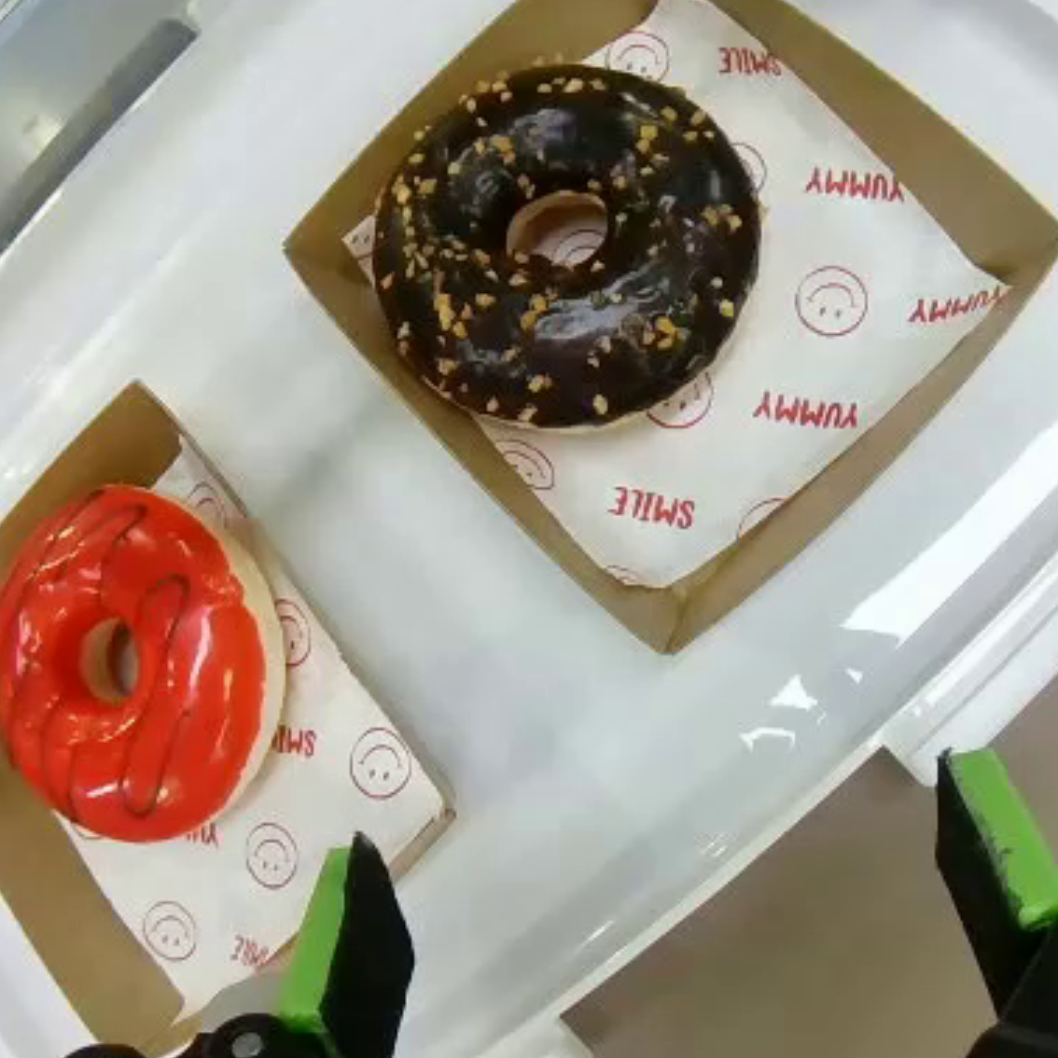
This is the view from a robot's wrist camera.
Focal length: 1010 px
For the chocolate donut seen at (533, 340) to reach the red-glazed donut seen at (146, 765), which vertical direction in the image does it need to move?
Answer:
down
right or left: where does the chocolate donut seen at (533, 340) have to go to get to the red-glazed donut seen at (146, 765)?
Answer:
left
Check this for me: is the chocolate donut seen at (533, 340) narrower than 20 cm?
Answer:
Yes
